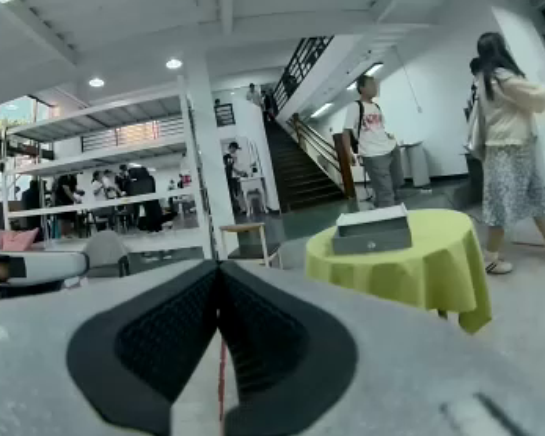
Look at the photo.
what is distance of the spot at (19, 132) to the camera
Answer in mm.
1433 millimeters

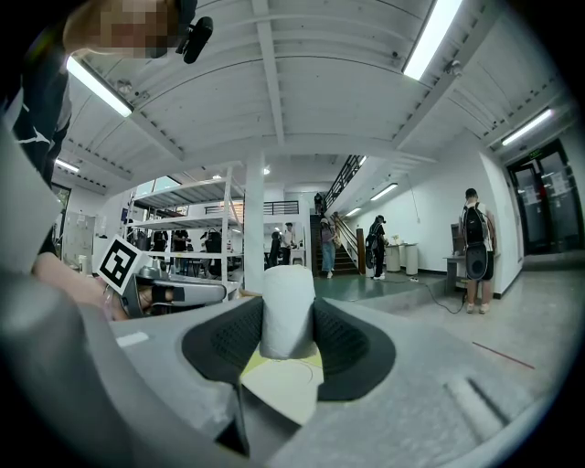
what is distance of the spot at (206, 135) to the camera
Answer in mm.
1781 millimeters

